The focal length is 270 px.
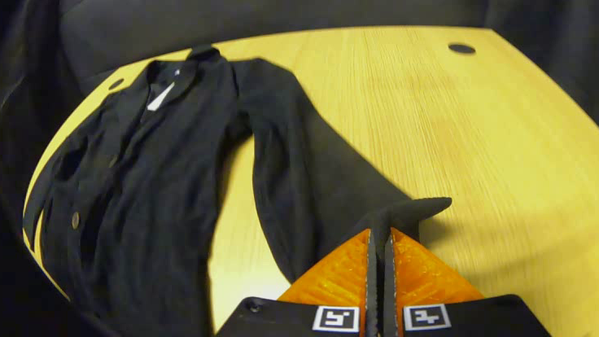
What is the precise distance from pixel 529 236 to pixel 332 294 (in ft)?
0.65

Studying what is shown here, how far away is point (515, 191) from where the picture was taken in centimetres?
19.4

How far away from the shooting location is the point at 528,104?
0.877 feet

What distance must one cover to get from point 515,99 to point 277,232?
369mm

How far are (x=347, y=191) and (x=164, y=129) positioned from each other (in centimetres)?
28.5

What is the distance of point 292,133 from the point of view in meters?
0.28

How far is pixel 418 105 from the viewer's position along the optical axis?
303 millimetres

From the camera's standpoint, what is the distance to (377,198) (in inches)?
8.75

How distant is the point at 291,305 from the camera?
77 millimetres

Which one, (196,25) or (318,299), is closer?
(318,299)

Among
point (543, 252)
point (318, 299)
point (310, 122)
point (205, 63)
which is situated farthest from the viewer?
point (205, 63)

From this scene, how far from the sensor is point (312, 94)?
353 mm

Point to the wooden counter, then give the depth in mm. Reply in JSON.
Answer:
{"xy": [510, 155], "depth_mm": 223}

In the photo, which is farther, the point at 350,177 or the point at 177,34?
the point at 177,34

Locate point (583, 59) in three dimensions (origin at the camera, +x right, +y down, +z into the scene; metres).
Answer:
(0.761, -0.340, 0.360)

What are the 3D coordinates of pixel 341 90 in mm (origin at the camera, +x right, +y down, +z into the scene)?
(54, -120, 348)

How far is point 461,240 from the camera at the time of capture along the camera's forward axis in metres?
0.18

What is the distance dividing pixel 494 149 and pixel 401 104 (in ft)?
0.43

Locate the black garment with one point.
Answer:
[128,187]
